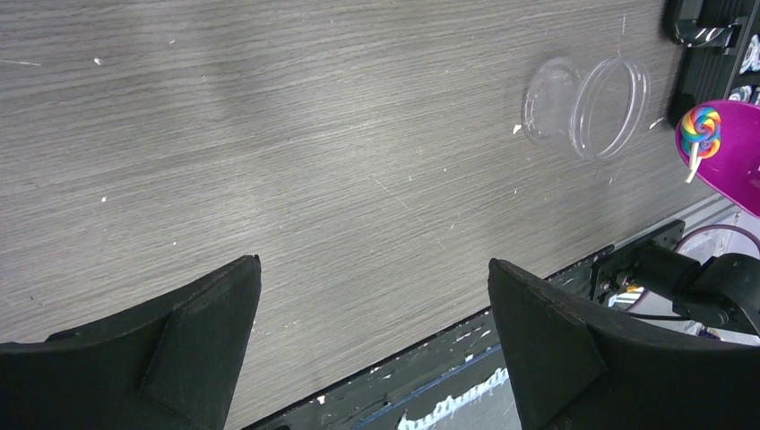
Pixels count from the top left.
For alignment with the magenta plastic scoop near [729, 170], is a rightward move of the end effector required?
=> yep
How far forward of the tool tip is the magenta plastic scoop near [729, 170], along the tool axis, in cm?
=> 12.9 cm
